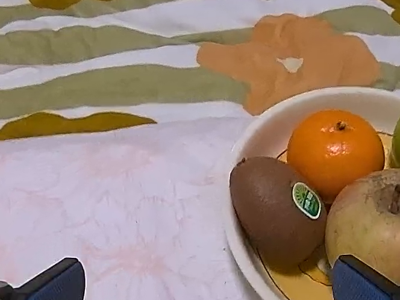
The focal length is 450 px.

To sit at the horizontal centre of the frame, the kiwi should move left.
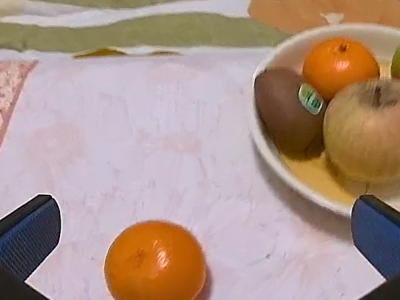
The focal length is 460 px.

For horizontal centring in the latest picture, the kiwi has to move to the left.
